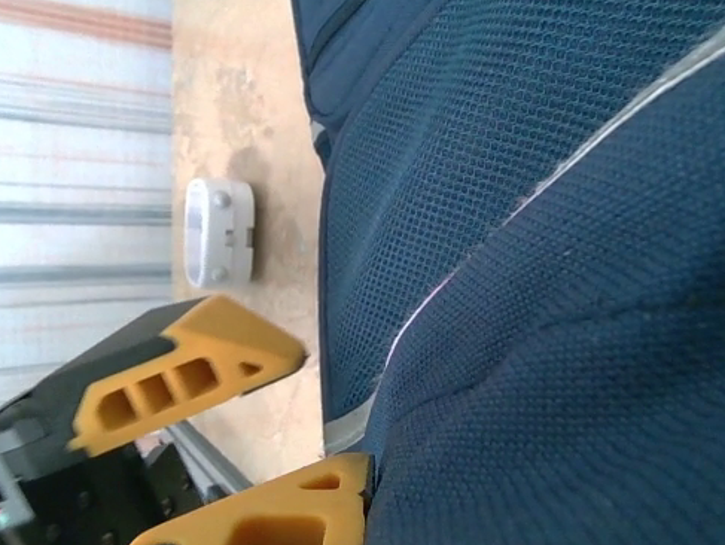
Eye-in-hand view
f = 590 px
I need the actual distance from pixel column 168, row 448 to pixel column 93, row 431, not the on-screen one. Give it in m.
0.064
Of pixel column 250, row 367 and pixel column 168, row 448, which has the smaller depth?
pixel column 250, row 367
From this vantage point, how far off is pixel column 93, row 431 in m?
0.165
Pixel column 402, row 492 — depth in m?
0.075
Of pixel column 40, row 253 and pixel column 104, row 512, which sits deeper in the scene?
pixel column 40, row 253
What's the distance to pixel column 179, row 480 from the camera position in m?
0.224
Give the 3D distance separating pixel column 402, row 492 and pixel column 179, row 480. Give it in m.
0.174
